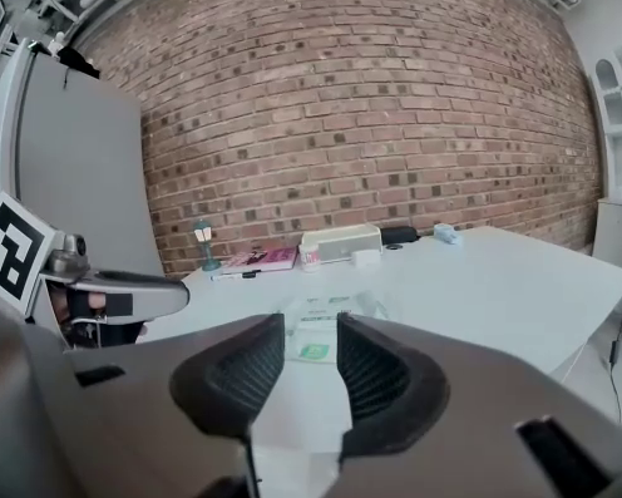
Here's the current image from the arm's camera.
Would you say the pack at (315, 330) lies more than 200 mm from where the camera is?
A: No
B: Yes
B

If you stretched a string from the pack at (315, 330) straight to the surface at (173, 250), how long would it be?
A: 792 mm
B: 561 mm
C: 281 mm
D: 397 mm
A

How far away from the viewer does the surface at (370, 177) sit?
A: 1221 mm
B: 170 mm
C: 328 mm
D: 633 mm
D

